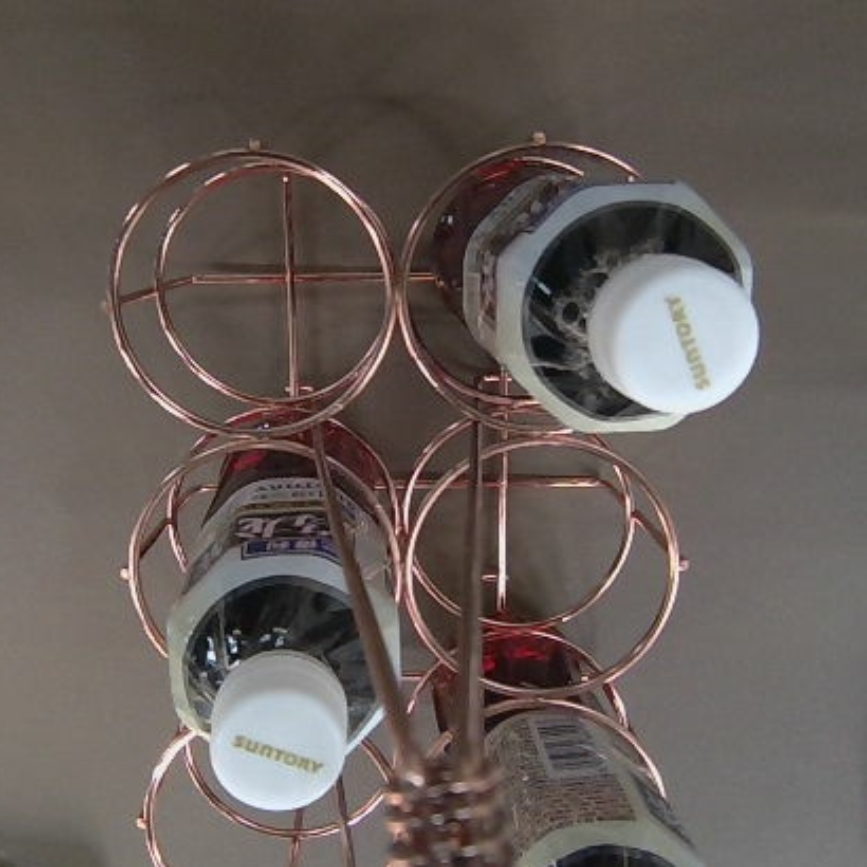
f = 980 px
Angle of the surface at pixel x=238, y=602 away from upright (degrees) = 35
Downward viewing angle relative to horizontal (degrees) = 77
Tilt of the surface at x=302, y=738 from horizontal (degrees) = 16
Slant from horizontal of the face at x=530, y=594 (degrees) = 0
